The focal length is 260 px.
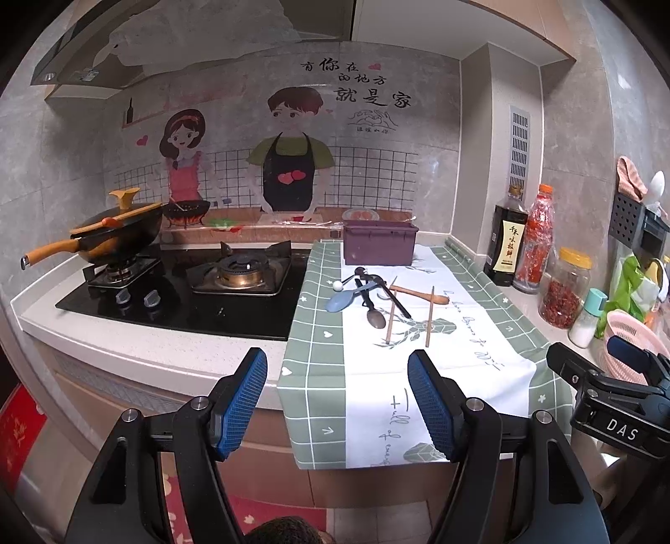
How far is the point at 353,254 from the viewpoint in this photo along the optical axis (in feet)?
2.157

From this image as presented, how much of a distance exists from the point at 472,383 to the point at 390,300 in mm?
252

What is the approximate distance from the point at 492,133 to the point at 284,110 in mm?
602

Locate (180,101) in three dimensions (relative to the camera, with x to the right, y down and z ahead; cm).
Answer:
(-53.9, -62.9, 60.5)

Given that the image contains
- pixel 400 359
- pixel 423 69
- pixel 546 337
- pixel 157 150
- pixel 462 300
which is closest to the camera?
pixel 400 359

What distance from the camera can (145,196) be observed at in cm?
75.0

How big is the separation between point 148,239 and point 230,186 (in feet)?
1.036

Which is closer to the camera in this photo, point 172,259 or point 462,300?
point 462,300

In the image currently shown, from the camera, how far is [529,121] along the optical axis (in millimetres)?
460

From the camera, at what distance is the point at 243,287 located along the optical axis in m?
0.523

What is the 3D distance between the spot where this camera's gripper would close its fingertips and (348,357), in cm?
24.0

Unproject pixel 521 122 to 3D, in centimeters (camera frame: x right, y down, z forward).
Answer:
(51.3, -44.3, 46.7)

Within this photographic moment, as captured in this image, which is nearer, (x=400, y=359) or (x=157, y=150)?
(x=400, y=359)

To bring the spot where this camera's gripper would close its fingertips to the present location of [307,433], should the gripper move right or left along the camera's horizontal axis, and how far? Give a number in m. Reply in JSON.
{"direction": "left", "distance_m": 0.039}

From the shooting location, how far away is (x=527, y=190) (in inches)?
21.68

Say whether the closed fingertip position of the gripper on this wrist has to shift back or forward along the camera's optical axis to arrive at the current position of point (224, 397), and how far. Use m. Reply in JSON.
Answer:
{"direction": "back", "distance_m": 0.054}

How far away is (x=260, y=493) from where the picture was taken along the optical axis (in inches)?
22.24

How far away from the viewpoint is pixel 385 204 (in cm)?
78.6

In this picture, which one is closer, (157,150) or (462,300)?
(462,300)

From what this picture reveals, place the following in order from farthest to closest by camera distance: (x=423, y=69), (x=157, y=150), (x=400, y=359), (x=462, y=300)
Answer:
(x=157, y=150) > (x=423, y=69) > (x=462, y=300) > (x=400, y=359)

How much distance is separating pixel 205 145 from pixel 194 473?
2.979 ft

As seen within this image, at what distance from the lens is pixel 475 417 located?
0.213 ft

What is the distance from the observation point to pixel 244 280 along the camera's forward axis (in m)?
0.536

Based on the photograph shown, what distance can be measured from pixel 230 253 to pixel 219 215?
260mm

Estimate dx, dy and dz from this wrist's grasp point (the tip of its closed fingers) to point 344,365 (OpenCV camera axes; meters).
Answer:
(0.012, 0.079, 0.214)

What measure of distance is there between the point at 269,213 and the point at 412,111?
0.566m

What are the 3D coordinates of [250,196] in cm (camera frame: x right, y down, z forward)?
(-27.8, -28.2, 77.2)
